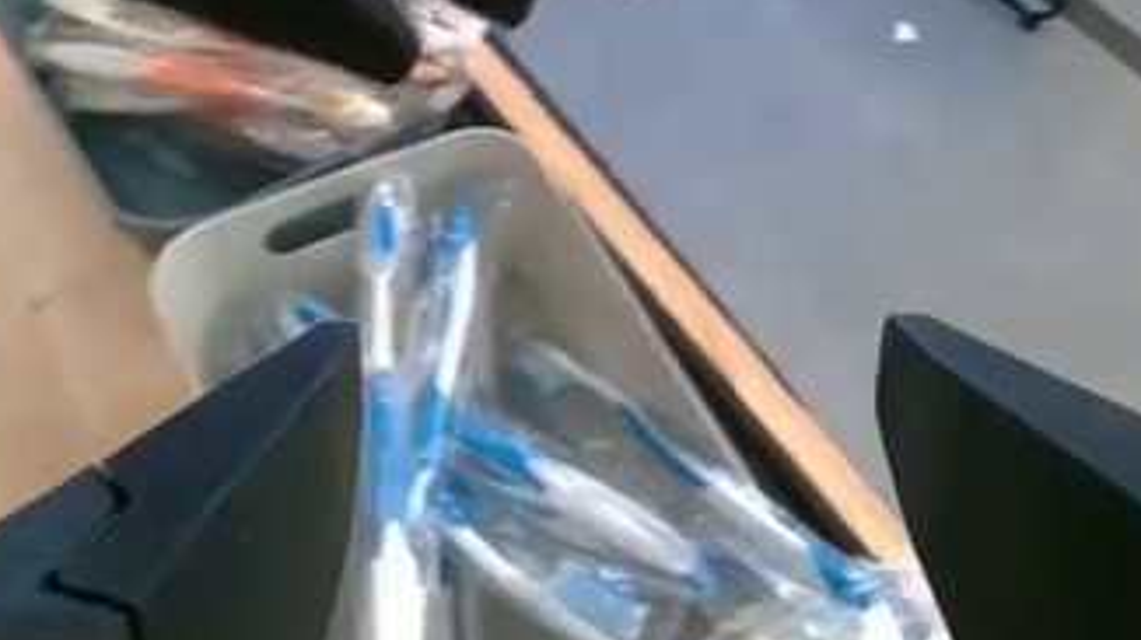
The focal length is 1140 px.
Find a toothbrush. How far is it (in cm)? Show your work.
Position in the image: (586, 508)
Endpoints: (460, 435), (708, 579)
Apparent span = √((708 − 460)² + (579 − 435)²) = 287 px
Real span ≈ 8.7 cm
Depth = focal length × real span / apparent span = 1140 × 8.7 / 287 = 34.6 cm
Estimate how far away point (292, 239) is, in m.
0.401
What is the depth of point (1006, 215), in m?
1.562
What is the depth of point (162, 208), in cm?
45.8
